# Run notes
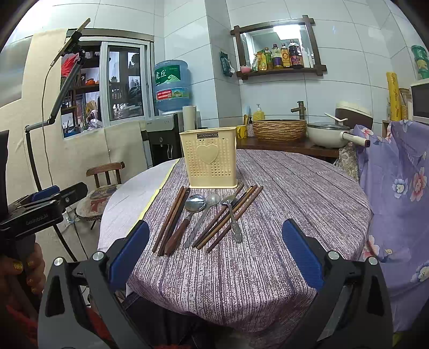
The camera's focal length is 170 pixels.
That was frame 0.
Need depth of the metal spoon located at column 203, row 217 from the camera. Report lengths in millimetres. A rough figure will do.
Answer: approx. 314 mm
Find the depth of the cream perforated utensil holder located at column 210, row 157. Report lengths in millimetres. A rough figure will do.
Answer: approx. 412 mm
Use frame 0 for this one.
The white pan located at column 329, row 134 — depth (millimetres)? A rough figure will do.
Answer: approx. 696 mm
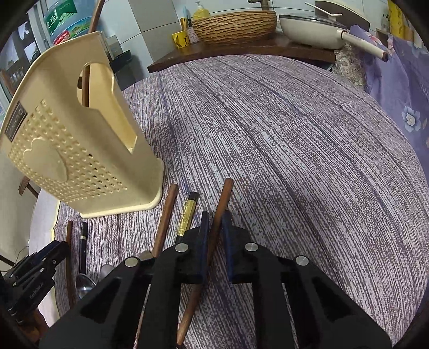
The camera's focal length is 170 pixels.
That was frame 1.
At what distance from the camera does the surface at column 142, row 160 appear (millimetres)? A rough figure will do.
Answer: approx. 134 mm
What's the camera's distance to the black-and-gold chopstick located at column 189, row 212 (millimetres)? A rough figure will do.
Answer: approx. 135 mm
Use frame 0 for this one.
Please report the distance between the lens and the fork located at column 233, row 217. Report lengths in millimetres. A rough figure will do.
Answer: approx. 301 mm
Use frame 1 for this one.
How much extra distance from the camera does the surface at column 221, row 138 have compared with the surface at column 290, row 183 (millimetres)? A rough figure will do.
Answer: approx. 48 mm
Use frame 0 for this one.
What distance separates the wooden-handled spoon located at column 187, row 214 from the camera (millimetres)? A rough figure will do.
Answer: approx. 332 mm
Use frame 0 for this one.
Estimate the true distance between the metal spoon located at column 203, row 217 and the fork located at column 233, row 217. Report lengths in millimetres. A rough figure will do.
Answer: approx. 58 mm
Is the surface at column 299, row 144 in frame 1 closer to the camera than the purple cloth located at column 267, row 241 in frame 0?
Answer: yep
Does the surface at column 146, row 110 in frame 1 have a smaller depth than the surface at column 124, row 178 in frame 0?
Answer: yep
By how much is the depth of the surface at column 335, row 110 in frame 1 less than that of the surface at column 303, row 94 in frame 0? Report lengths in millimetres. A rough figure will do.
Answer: 893 mm
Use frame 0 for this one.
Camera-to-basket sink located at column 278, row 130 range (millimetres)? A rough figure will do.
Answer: approx. 895 mm
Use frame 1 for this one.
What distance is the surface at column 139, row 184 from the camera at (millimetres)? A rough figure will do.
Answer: approx. 128 mm
